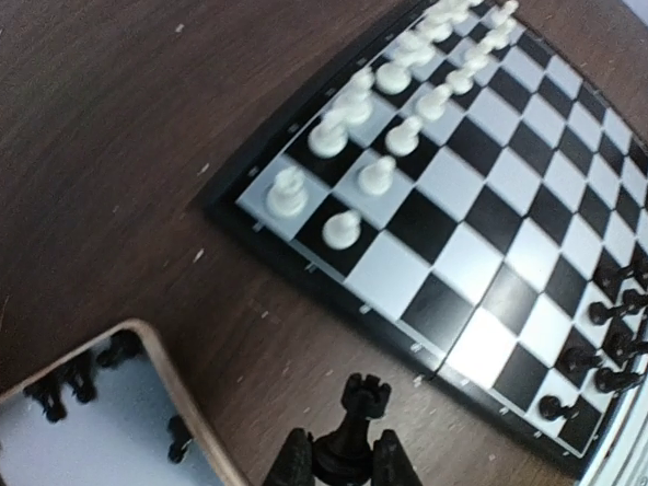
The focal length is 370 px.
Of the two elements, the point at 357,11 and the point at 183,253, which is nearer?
the point at 183,253

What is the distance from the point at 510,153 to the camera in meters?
0.201

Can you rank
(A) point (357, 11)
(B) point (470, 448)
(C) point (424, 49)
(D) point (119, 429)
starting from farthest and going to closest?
(A) point (357, 11)
(C) point (424, 49)
(B) point (470, 448)
(D) point (119, 429)

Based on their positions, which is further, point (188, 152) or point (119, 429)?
point (188, 152)

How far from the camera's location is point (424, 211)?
184 mm

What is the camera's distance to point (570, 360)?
173mm

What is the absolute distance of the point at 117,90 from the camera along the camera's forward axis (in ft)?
0.641

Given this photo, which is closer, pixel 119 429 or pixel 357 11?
pixel 119 429

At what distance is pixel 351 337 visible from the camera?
0.182 m

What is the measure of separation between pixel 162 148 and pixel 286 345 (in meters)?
0.128

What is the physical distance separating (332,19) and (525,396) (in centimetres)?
27.0

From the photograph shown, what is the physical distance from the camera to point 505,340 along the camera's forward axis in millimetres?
175

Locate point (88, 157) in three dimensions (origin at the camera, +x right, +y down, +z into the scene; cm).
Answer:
(-13.9, -5.1, 18.4)

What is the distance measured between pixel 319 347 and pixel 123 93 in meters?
0.192

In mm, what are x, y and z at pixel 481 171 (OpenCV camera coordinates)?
(89, -41, 194)

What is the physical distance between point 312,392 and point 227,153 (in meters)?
0.134

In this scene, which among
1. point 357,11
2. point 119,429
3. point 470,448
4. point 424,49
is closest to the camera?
point 119,429

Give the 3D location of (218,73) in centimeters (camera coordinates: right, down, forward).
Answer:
(-6.6, -10.4, 20.6)

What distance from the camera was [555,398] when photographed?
0.168 m

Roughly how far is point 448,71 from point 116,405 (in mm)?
271

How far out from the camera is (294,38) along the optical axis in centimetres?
21.9

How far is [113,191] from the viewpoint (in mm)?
182

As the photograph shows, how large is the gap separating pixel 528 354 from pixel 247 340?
15.0cm
